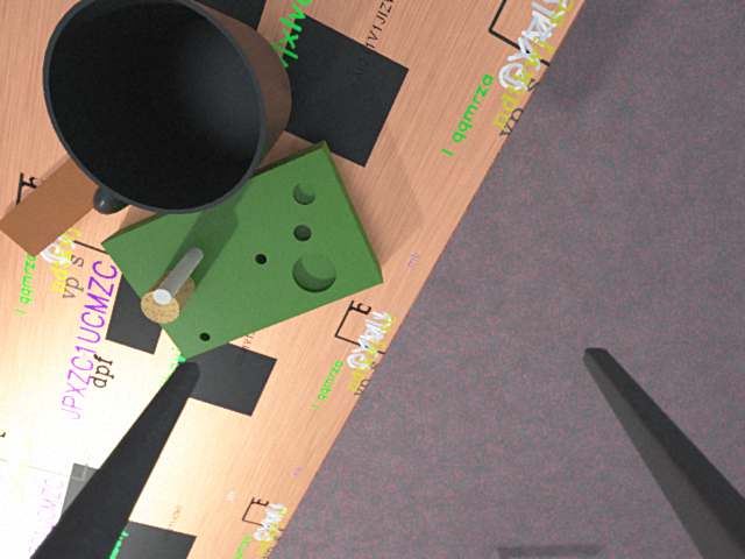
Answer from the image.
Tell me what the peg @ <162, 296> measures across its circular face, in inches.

0.4 inches.

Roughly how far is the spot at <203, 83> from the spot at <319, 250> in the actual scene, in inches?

4.6 inches.

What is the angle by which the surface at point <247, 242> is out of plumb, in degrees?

90 deg.

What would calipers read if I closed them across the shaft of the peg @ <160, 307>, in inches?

0.9 inches.

